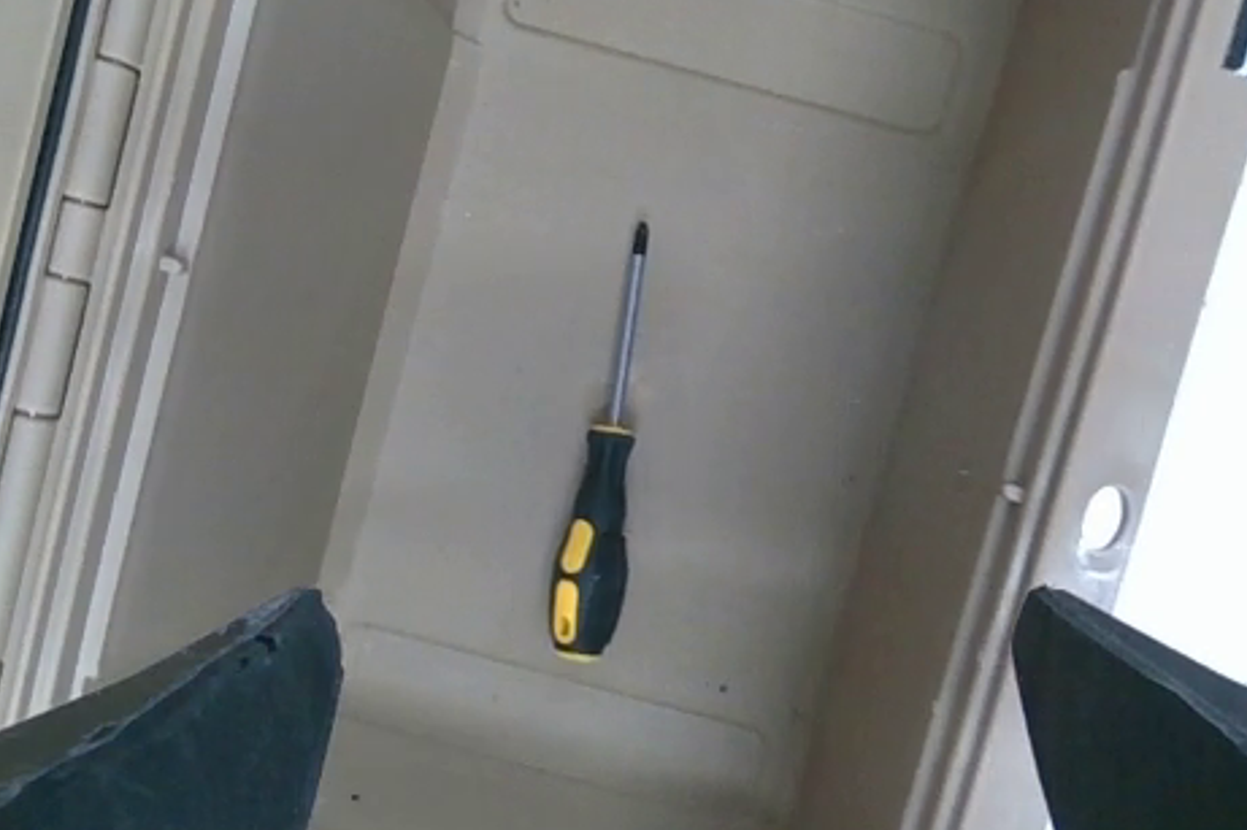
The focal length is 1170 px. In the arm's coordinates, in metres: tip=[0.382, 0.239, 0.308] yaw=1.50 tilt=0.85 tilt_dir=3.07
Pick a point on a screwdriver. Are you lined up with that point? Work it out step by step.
Screwdriver: at (596, 566)
Where the gripper would land, going straight down: (690, 492)
Gap right in the image ≈ -0.032 m
Gap up in the image ≈ -0.025 m
Image right, in the arm's axes = (cos(yaw), sin(yaw)) = (cos(1.50), sin(1.50)) = (0.071, 0.997)
Image up, in the arm's axes = (-sin(yaw), cos(yaw)) = (-0.997, 0.071)
Move = gap right × image right + gap up × image up = -0.032 × (0.071, 0.997) + (-0.025) × (-0.997, 0.071) = (0.023, -0.034) m
Target = tip + move = (0.382, 0.239) + (0.023, -0.034) = (0.405, 0.205) m
Distance to move = √(0.023² + (-0.034)²) = 0.041 m
Lined up (within 0.02 m)? 0.041 ≥ 0.02, so no
